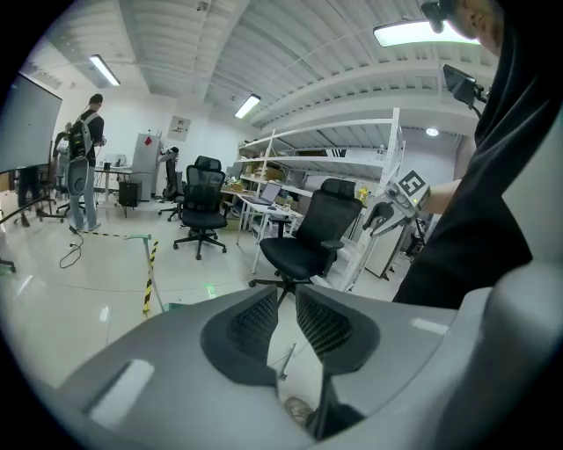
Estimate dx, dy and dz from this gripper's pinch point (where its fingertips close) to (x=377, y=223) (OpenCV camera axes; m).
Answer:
(0.248, -0.050, 0.209)

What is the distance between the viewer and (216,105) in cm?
280.0

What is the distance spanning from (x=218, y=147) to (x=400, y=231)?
4.73m

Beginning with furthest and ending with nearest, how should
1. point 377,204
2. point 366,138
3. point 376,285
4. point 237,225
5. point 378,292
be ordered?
point 237,225 → point 376,285 → point 378,292 → point 366,138 → point 377,204

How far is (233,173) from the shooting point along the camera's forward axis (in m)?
2.69

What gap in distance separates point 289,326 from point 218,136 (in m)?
4.41

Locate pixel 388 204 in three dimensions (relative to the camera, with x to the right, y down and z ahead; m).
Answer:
(0.282, -0.049, 0.304)

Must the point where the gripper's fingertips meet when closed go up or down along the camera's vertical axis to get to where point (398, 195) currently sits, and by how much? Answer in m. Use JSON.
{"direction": "up", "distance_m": 0.123}

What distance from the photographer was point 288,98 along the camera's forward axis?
221.8 cm

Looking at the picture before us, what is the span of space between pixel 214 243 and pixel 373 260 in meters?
2.79

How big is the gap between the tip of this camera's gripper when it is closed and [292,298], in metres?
1.34

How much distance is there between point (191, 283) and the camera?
1012mm

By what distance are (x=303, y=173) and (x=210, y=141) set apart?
283.0cm

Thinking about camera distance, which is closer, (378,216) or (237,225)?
(378,216)

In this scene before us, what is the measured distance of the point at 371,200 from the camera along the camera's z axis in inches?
13.45

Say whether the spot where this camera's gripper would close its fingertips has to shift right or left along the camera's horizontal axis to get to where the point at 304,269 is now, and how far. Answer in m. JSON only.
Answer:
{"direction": "right", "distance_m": 0.131}

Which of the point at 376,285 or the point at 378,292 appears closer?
the point at 378,292

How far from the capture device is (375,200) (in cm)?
33.2

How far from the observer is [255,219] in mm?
2679

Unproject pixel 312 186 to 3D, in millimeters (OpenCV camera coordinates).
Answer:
(813, -1007, 3637)

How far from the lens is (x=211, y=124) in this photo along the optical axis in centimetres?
291.3

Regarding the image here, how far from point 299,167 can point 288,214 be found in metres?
1.36

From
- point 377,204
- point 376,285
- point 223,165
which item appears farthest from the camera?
point 223,165

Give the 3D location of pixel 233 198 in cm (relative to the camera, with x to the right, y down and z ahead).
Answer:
(-129.7, -62.3, 327.0)

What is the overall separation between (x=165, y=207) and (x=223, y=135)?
2.50 meters

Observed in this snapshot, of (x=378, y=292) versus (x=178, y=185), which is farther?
(x=178, y=185)

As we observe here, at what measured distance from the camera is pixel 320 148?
7.081ft
